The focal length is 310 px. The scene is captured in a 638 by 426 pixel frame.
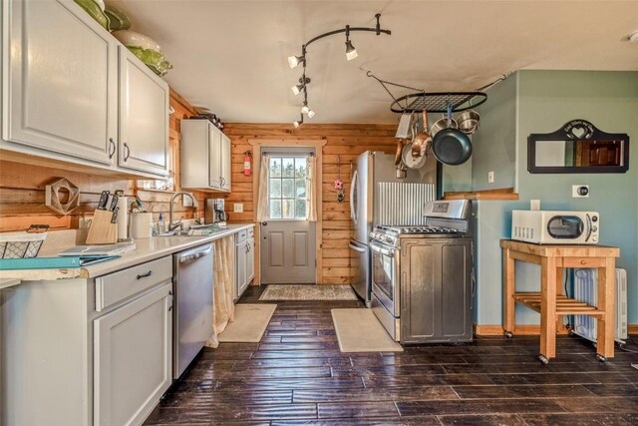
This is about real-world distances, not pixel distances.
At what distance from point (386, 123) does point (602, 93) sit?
235 cm

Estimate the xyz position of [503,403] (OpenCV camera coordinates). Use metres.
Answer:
(1.07, 1.11, 1.79)

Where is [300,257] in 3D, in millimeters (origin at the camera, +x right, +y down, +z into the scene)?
(-275, 669, 4602)

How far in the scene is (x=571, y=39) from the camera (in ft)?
7.38

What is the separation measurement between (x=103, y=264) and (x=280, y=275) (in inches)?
137

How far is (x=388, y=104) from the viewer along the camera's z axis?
145 inches

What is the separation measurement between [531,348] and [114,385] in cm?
287

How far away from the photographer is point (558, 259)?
228 centimetres

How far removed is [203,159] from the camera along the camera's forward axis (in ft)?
11.3

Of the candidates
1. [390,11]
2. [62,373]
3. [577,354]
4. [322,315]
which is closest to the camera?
[62,373]

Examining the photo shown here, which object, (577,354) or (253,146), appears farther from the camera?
(253,146)

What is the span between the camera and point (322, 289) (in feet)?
14.0

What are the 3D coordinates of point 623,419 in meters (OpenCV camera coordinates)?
(1.64, 1.11, 1.66)

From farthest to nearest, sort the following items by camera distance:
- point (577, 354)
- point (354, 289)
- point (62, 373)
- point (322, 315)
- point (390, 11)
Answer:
point (354, 289)
point (322, 315)
point (577, 354)
point (390, 11)
point (62, 373)

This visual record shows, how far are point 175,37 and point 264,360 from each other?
95.7 inches

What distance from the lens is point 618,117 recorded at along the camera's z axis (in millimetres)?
2787

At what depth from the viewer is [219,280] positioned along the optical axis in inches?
108

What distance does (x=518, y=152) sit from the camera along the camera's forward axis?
2783mm

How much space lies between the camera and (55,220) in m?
1.76

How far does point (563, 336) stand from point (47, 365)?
3.60m

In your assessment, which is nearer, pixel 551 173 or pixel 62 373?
pixel 62 373

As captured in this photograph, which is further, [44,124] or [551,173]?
[551,173]

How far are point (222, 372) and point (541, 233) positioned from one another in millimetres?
2564
